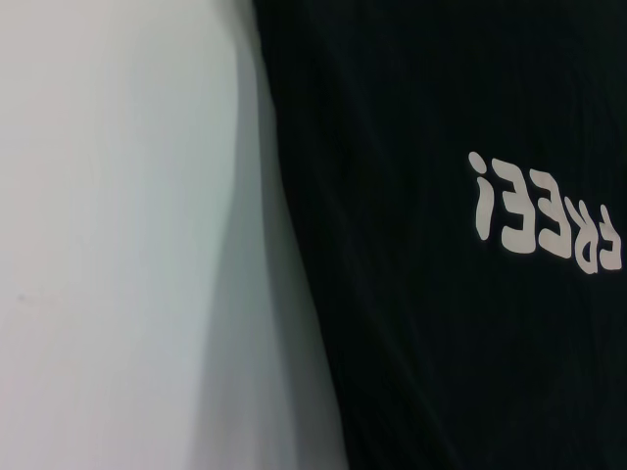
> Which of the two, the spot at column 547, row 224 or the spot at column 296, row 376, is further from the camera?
spot at column 547, row 224
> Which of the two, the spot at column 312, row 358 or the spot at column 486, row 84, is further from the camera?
spot at column 486, row 84
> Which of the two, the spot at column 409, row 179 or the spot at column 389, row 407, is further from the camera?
spot at column 409, row 179
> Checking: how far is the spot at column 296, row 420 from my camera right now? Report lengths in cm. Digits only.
20.4
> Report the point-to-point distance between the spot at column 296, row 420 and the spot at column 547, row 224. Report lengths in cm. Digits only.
22.0
